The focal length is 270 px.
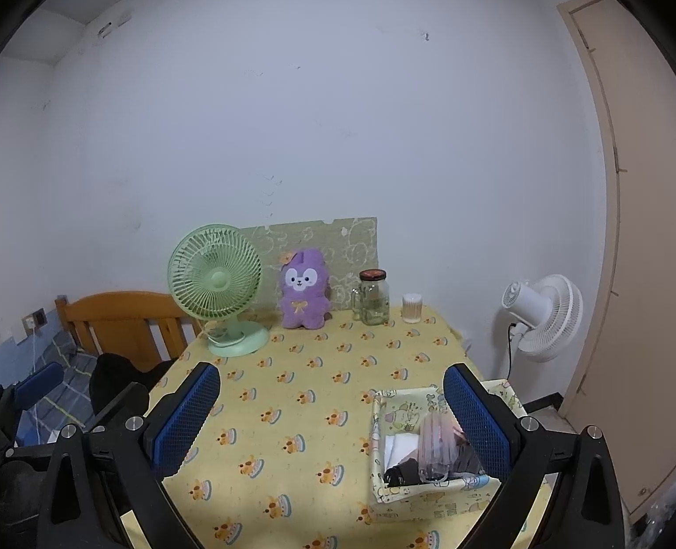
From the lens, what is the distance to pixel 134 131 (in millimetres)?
648

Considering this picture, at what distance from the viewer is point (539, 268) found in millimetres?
809

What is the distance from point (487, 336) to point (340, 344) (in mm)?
602

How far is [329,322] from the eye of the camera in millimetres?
766

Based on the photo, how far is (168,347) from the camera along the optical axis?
33.55 inches

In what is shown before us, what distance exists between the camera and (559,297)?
2.025ft

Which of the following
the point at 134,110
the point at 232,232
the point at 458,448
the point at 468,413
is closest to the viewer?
the point at 468,413

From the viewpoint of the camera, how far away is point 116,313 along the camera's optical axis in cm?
80.3

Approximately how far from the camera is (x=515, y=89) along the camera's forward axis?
628 mm

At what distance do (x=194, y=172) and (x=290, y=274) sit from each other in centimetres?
44.9

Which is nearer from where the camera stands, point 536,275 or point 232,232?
point 232,232

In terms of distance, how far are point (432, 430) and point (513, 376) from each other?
37.86 inches

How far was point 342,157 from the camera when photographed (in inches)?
28.30

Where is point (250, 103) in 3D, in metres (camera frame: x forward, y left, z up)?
(0.660, 0.256, 0.514)

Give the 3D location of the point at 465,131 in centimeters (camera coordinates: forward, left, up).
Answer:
(68.8, -39.3, 44.7)

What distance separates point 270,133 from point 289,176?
0.474ft

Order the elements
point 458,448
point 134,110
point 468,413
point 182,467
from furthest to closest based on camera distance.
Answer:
point 134,110 → point 182,467 → point 458,448 → point 468,413

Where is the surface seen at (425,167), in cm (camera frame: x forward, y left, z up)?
(72.5, -25.8, 31.7)

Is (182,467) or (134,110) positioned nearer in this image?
(182,467)

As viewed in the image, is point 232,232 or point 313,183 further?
point 313,183

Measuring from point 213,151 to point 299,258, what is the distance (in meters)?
0.425

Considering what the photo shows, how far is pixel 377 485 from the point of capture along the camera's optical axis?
0.638 feet

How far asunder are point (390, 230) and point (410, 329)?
0.949ft
